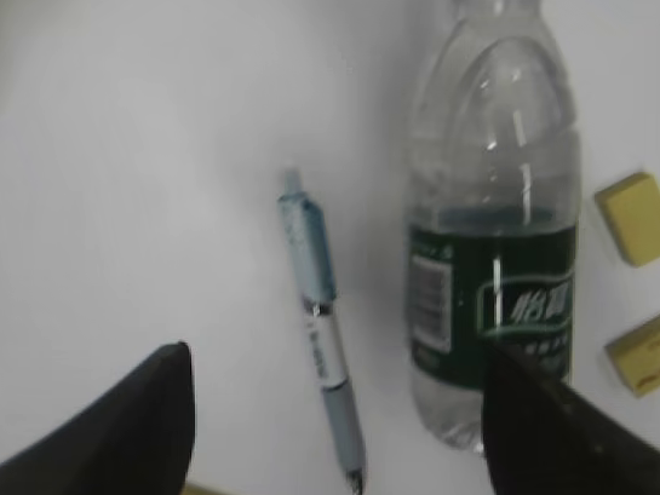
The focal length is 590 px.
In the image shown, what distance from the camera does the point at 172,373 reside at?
0.106m

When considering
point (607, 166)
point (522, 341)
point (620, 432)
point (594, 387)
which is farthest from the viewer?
point (594, 387)

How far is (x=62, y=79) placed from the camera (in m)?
0.229

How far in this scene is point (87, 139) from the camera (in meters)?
0.234

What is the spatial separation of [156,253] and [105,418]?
0.537 feet

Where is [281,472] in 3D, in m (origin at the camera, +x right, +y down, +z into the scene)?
(-0.022, 0.101, 0.273)

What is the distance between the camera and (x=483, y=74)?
0.726ft

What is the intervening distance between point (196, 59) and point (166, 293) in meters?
0.096

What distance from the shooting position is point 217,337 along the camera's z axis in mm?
256

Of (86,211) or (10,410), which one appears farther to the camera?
(10,410)

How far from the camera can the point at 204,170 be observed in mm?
238

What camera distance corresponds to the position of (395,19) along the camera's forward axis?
0.744 ft

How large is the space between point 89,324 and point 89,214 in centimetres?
4.8

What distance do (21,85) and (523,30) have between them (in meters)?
0.192

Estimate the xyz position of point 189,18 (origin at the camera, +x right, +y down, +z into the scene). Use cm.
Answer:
(-5.3, -8.7, 22.4)

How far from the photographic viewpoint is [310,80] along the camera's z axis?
23.1cm

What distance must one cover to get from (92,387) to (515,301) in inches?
7.09

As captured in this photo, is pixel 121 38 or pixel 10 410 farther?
pixel 10 410

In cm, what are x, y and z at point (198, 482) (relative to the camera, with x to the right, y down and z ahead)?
(-5.9, 10.5, 27.3)

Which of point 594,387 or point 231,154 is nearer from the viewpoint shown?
point 231,154

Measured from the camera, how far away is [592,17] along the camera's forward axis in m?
0.228

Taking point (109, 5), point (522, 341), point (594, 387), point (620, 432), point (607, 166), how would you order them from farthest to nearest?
1. point (594, 387)
2. point (607, 166)
3. point (109, 5)
4. point (522, 341)
5. point (620, 432)
